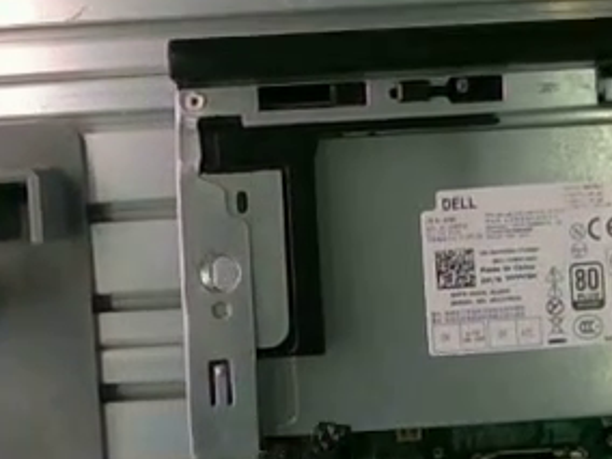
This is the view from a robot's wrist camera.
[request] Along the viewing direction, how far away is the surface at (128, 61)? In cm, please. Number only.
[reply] 36.6
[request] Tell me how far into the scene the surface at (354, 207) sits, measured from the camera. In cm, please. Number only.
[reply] 21.8
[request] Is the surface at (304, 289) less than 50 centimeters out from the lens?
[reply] Yes.
